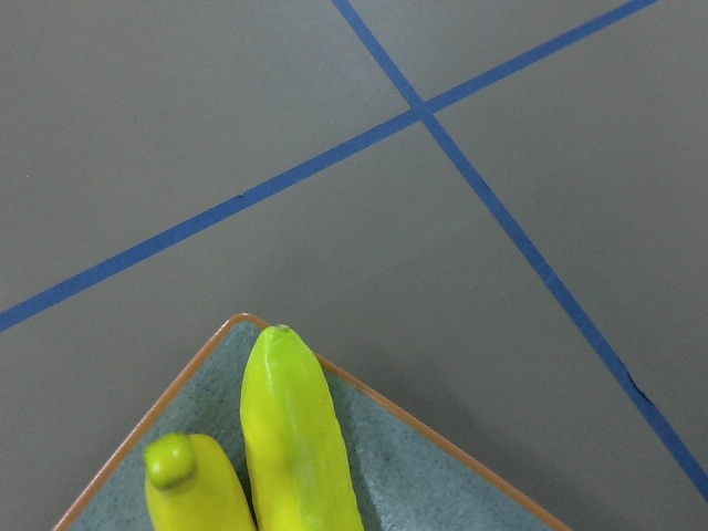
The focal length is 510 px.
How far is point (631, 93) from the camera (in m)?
0.368
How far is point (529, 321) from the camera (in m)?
0.307
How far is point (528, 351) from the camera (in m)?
0.301
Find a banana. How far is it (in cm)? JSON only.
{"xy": [295, 453], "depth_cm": 19.2}
